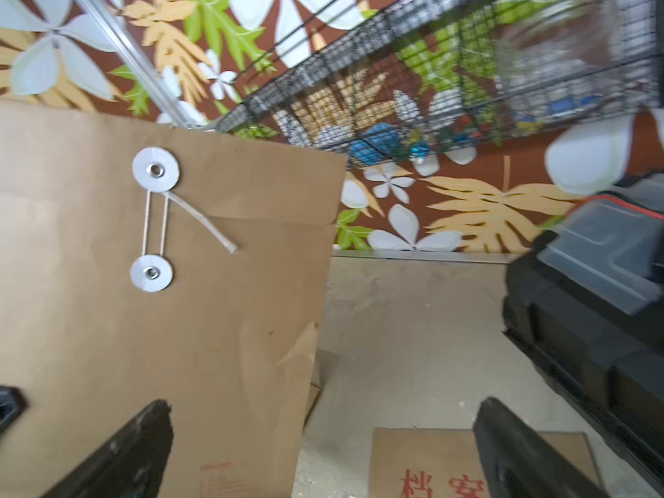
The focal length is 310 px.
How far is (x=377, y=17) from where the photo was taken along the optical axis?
369 millimetres

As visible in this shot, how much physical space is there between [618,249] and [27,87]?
0.94m

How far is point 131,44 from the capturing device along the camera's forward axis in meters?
0.68

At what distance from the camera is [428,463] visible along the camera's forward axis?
1.282 feet

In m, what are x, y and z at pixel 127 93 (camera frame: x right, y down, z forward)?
(-0.482, -0.341, 0.699)

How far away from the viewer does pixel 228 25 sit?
518mm

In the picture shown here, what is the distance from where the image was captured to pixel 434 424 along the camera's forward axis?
0.42m

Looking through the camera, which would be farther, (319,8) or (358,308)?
(358,308)

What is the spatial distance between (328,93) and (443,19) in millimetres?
206

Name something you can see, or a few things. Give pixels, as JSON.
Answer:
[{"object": "string", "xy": [164, 224]}]

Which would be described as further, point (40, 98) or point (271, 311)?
point (40, 98)

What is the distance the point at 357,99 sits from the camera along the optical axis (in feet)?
1.64

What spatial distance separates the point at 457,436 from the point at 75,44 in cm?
96.7

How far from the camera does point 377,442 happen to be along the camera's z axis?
17.22 inches

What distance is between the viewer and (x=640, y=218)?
0.27 meters

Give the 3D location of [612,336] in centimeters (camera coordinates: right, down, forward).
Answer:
(19.8, 5.8, 22.8)

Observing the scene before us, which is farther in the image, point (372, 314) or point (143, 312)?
point (372, 314)

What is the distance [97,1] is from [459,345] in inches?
37.54
